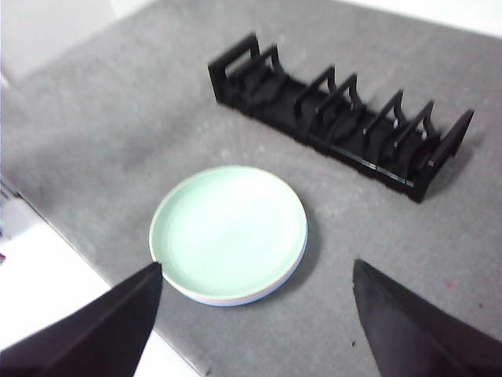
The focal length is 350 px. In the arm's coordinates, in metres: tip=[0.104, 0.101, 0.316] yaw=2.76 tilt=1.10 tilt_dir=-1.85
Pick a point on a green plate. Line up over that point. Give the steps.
Green plate: pixel (229, 228)
Going straight down, the gripper lands: below the picture
Gap right in the picture ≈ -0.091 m
Gap up in the picture ≈ 0.222 m
Picture right, in the arm's axes = (cos(yaw), sin(yaw)) = (cos(2.76), sin(2.76)) = (-0.928, 0.372)
Picture up, in the arm's axes = (-sin(yaw), cos(yaw)) = (-0.372, -0.928)
Move = gap right × picture right + gap up × picture up = -0.091 × (-0.928, 0.372) + 0.222 × (-0.372, -0.928) = (0.002, -0.240) m
New position = tip + move = (0.104, 0.101) + (0.002, -0.240) = (0.106, -0.139) m
Distance to move = √(0.002² + (-0.240)²) = 0.240 m
Lined up before moving (within 0.02 m)? 0.240 ≥ 0.02, so no
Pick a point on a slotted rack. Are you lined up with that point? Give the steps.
Slotted rack: pixel (400, 151)
Going straight down, the gripper lands: below the picture
Gap right in the picture ≈ 0.147 m
Gap up in the picture ≈ 0.289 m
Picture right, in the arm's axes = (cos(yaw), sin(yaw)) = (cos(2.76), sin(2.76)) = (-0.928, 0.372)
Picture up, in the arm's axes = (-sin(yaw), cos(yaw)) = (-0.372, -0.928)
Move = gap right × picture right + gap up × picture up = 0.147 × (-0.928, 0.372) + 0.289 × (-0.372, -0.928) = (-0.244, -0.214) m
New position = tip + move = (0.104, 0.101) + (-0.244, -0.214) = (-0.140, -0.113) m
Distance to move = √((-0.244)² + (-0.214)²) = 0.325 m
Lined up (within 0.02 m)? 0.325 ≥ 0.02, so no
